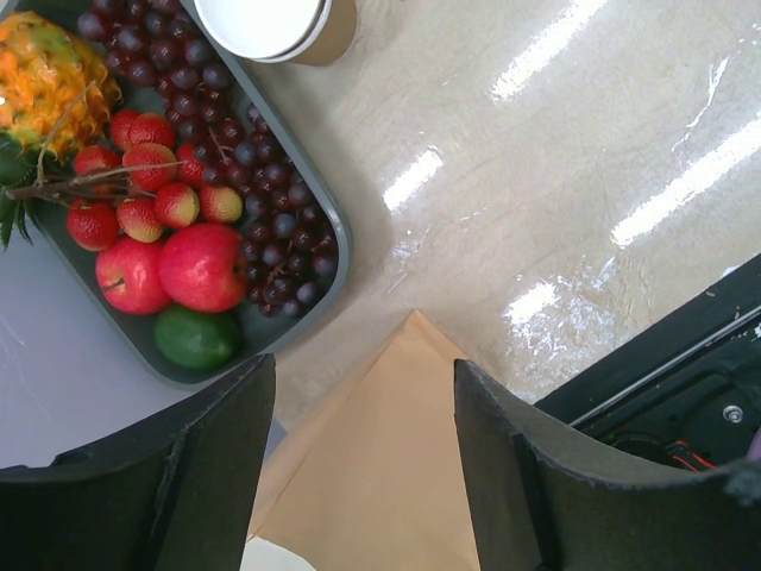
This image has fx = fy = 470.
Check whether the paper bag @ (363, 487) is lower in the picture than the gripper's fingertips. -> yes
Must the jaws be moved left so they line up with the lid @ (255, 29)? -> yes
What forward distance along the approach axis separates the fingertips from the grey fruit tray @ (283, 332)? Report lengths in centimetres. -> roughly 16.5 centimetres
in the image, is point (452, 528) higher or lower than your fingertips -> lower
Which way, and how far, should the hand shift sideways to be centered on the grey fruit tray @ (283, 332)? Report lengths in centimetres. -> 8.3 centimetres left
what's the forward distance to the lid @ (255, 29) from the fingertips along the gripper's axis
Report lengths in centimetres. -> roughly 22.9 centimetres
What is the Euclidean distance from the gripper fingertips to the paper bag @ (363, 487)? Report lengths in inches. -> roughly 3.8 inches
